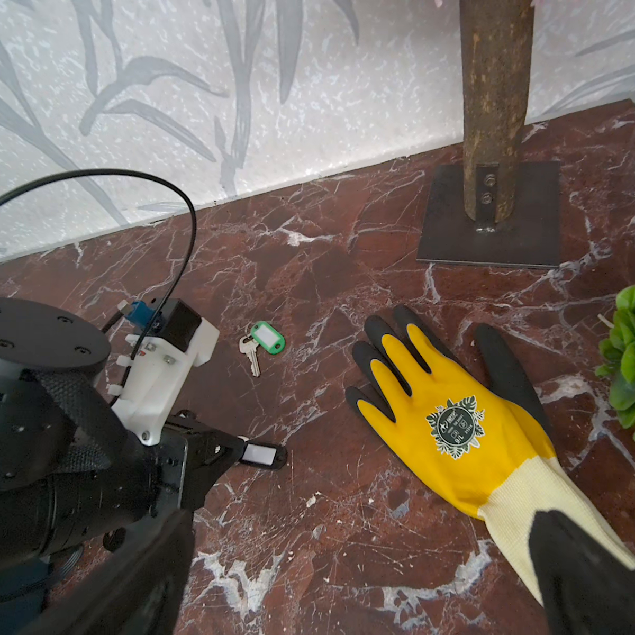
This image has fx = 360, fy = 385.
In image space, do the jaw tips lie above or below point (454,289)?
below

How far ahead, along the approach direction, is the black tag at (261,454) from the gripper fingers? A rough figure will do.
roughly 18 cm

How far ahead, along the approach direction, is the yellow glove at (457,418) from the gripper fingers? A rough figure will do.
roughly 16 cm

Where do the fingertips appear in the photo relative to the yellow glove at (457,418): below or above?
below

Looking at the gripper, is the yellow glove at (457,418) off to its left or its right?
right

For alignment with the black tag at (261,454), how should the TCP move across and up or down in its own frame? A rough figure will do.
left: 9 cm / down: 16 cm

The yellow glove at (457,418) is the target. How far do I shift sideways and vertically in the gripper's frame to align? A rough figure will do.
right: 8 cm / down: 10 cm

